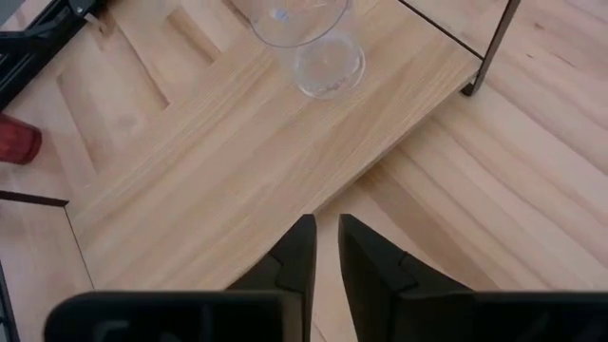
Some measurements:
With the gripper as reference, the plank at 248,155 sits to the left.
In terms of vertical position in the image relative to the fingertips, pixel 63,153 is further up.
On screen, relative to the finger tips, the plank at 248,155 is higher.
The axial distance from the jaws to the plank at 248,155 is 18.2 cm.
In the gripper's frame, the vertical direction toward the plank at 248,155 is down.
